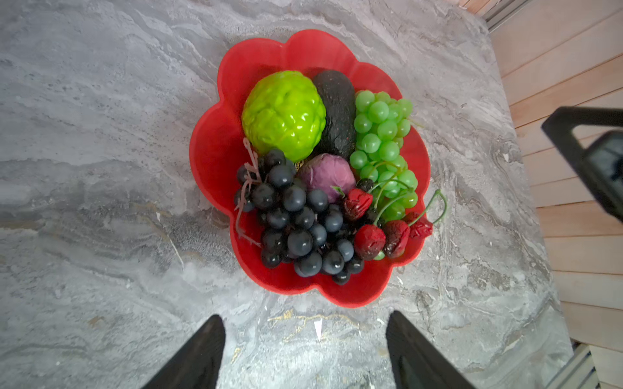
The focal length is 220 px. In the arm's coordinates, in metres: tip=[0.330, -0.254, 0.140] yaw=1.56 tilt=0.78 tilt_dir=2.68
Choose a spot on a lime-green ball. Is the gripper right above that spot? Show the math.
Lime-green ball: pixel (283, 114)
Going straight down, the gripper lands at: (249, 287)
Offset right in the picture ≈ 0.007 m
Offset up in the picture ≈ 0.129 m
Picture right, in the arm's axes = (cos(yaw), sin(yaw)) = (cos(1.56), sin(1.56)) = (0.011, 1.000)
Picture up, in the arm's axes = (-sin(yaw), cos(yaw)) = (-1.000, 0.011)
Move = offset right × picture right + offset up × picture up = 0.007 × (0.011, 1.000) + 0.129 × (-1.000, 0.011) = (-0.129, 0.008) m
Goal = tip + move = (0.330, -0.254) + (-0.129, 0.008) = (0.201, -0.246) m
Distance to move = √((-0.129)² + 0.008²) = 0.129 m
Lined up (within 0.02 m)? 0.129 ≥ 0.02, so no
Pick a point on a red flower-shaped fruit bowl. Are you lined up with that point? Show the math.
Red flower-shaped fruit bowl: pixel (303, 41)
Going straight down, the gripper lands at: (249, 287)
Offset right in the picture ≈ 0.033 m
Offset up in the picture ≈ 0.225 m
Picture right, in the arm's axes = (cos(yaw), sin(yaw)) = (cos(1.56), sin(1.56)) = (0.011, 1.000)
Picture up, in the arm's axes = (-sin(yaw), cos(yaw)) = (-1.000, 0.011)
Move = offset right × picture right + offset up × picture up = 0.033 × (0.011, 1.000) + 0.225 × (-1.000, 0.011) = (-0.225, 0.035) m
Goal = tip + move = (0.330, -0.254) + (-0.225, 0.035) = (0.105, -0.219) m
Distance to move = √((-0.225)² + 0.035²) = 0.228 m
Lined up (within 0.02 m)? 0.228 ≥ 0.02, so no
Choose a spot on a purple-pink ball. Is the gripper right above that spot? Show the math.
Purple-pink ball: pixel (327, 173)
Going straight down, the gripper lands at: (249, 287)
Offset right in the picture ≈ 0.055 m
Offset up in the picture ≈ 0.096 m
Picture right, in the arm's axes = (cos(yaw), sin(yaw)) = (cos(1.56), sin(1.56)) = (0.011, 1.000)
Picture up, in the arm's axes = (-sin(yaw), cos(yaw)) = (-1.000, 0.011)
Move = offset right × picture right + offset up × picture up = 0.055 × (0.011, 1.000) + 0.096 × (-1.000, 0.011) = (-0.095, 0.056) m
Goal = tip + move = (0.330, -0.254) + (-0.095, 0.056) = (0.235, -0.198) m
Distance to move = √((-0.095)² + 0.056²) = 0.110 m
Lined up (within 0.02 m)? 0.110 ≥ 0.02, so no
